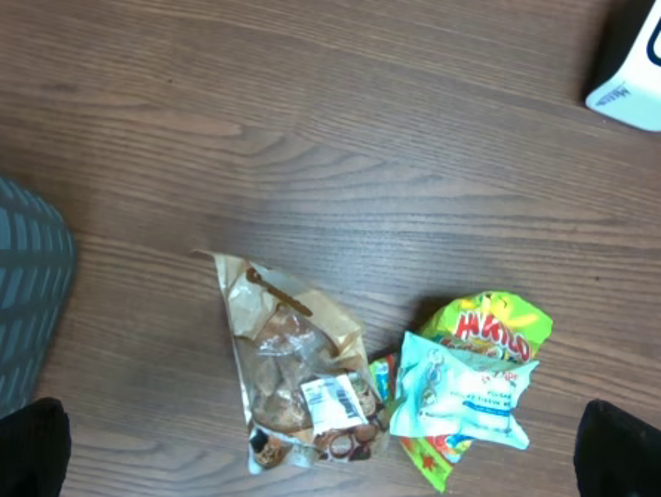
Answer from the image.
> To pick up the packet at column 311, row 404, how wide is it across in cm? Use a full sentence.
The real-world width of the packet at column 311, row 404 is close to 10.7 centimetres.
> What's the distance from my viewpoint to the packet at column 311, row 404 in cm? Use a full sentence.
Measured from the camera, the packet at column 311, row 404 is 39.1 centimetres away.
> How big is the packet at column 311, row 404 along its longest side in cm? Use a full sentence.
In the real world, the longest dimension of the packet at column 311, row 404 is about 16.0 centimetres.
